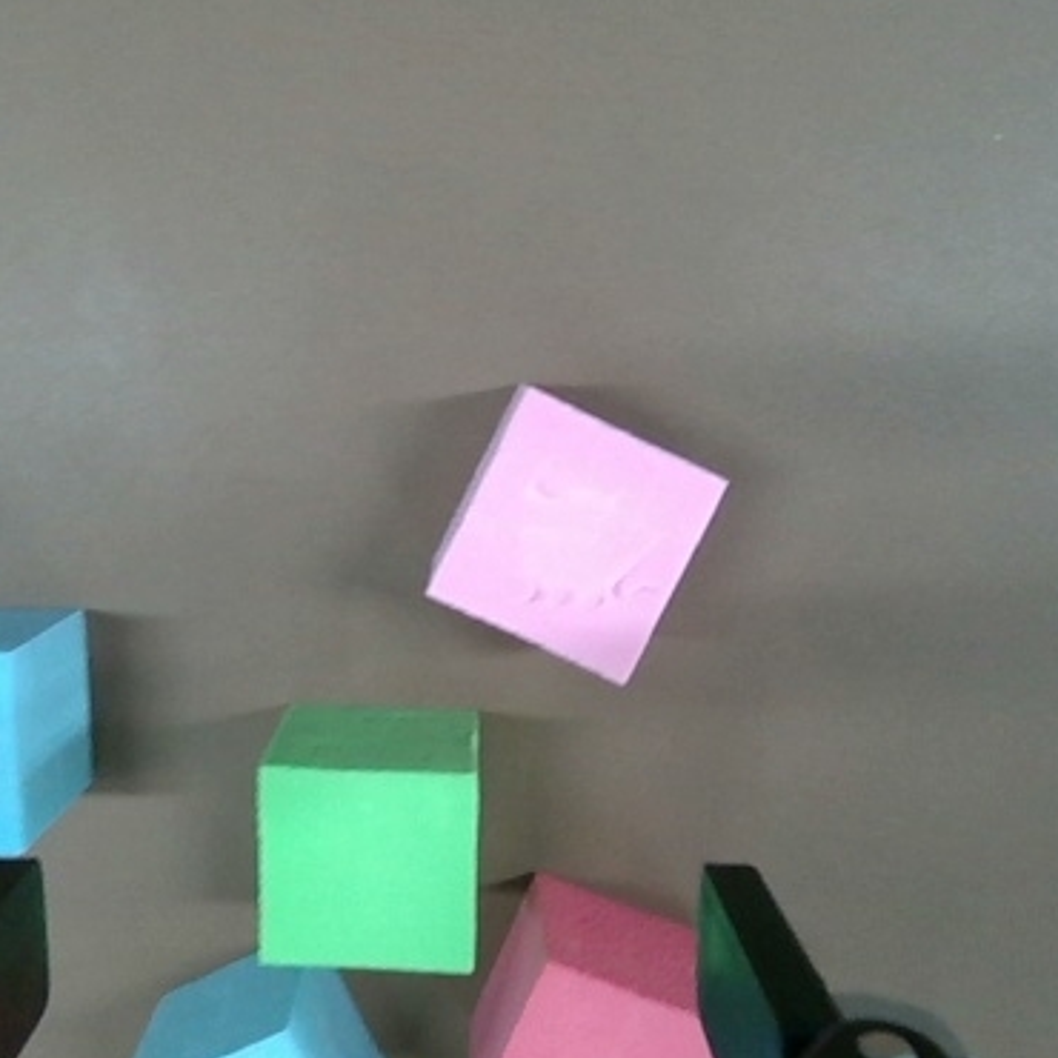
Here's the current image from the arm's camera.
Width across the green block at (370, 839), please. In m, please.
0.063 m

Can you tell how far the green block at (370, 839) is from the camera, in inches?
12.3 in

